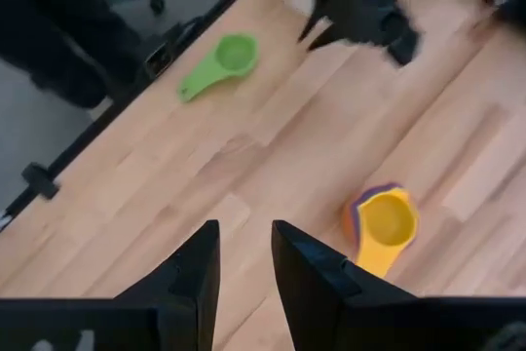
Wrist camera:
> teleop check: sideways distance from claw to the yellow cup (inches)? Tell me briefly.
7.5 inches to the right, more or less.
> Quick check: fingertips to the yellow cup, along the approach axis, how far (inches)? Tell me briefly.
About 9.8 inches, forward only.
